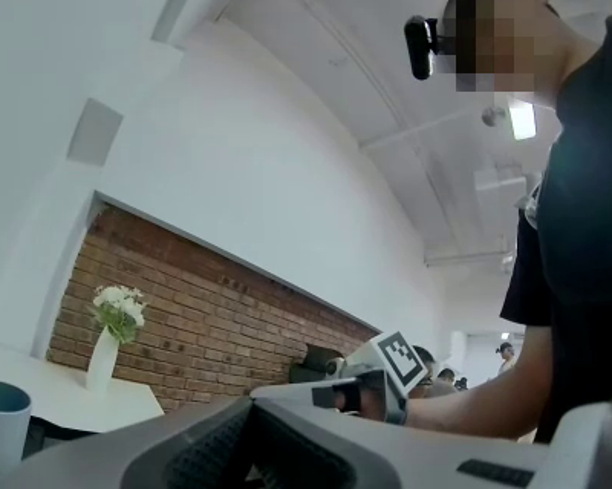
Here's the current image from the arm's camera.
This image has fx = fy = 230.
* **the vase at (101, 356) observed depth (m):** 0.4
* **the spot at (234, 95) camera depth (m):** 1.2
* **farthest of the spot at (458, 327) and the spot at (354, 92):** spot at (458, 327)
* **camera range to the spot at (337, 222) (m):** 1.7
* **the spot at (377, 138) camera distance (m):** 2.2
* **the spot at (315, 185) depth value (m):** 1.6
